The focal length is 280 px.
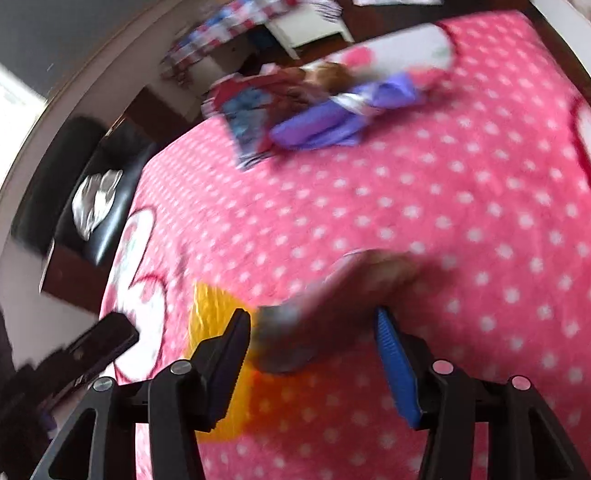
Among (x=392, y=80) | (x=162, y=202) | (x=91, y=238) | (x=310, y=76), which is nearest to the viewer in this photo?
(x=392, y=80)

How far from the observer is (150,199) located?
340 millimetres

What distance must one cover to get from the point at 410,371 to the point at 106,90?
2009mm

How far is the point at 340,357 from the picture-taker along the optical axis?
12.6 centimetres

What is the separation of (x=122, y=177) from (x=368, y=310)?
50.50 inches

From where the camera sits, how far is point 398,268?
0.116m

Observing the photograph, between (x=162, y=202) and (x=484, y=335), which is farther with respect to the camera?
(x=162, y=202)

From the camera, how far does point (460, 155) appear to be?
0.430ft

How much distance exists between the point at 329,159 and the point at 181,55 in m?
1.910

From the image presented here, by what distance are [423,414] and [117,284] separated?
35.6 cm

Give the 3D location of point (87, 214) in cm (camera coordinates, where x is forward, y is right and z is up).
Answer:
(103.1, -95.8, 11.6)

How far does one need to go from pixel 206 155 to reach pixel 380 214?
0.219m

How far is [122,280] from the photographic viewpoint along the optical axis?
299 millimetres

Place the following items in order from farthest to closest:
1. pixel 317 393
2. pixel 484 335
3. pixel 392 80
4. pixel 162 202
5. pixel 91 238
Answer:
pixel 91 238
pixel 162 202
pixel 392 80
pixel 317 393
pixel 484 335

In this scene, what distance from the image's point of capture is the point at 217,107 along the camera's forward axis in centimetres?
17.9

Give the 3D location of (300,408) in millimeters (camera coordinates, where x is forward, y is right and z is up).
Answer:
(124, 2, -85)

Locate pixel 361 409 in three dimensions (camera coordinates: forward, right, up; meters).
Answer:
(0.109, 0.029, -0.077)

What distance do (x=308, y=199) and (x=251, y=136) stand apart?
0.195 ft

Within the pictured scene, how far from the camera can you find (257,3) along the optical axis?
1.046 m

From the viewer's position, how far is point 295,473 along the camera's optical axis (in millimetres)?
106

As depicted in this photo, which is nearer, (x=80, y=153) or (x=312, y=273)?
(x=312, y=273)

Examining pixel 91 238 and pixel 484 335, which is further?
pixel 91 238

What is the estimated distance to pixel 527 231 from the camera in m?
0.096
